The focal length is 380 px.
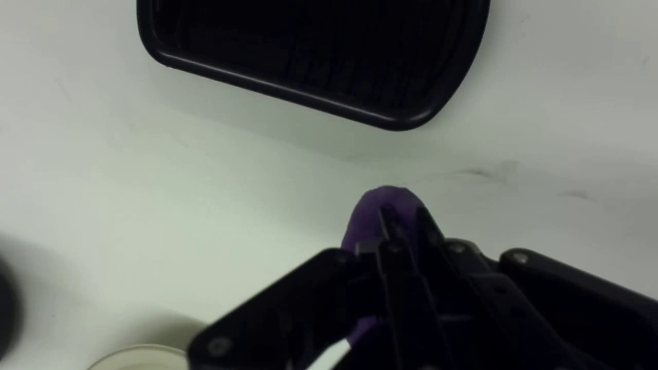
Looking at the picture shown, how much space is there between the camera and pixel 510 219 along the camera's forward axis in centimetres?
27.8

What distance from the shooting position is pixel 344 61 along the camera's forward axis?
29.0cm

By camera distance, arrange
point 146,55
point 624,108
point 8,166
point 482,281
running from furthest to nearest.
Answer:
1. point 8,166
2. point 146,55
3. point 624,108
4. point 482,281

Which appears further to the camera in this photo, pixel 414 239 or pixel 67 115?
pixel 67 115

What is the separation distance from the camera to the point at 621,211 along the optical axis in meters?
0.268

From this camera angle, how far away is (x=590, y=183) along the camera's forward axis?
27.0 centimetres

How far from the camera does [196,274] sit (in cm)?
31.3

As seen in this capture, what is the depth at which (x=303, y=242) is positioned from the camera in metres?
0.300

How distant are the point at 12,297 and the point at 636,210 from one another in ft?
1.645

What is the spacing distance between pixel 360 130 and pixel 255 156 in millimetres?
86

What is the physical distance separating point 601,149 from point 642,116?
0.034 meters

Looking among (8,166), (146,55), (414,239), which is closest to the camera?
(414,239)

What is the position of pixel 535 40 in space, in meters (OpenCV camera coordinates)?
(0.148, -0.106, 0.273)

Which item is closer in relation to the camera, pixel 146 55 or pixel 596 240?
pixel 596 240

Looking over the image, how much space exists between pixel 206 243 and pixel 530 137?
0.264m

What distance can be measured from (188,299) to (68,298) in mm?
112

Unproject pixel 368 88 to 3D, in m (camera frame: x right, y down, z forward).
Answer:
(0.028, -0.075, 0.287)

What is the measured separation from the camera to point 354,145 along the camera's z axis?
0.293m

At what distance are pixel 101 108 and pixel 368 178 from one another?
0.235 m

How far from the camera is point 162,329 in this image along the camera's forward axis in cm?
31.8

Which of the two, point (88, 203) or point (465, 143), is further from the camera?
point (88, 203)

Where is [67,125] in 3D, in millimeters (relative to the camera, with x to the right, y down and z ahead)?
(-228, -53, 327)

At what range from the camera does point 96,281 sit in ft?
1.068
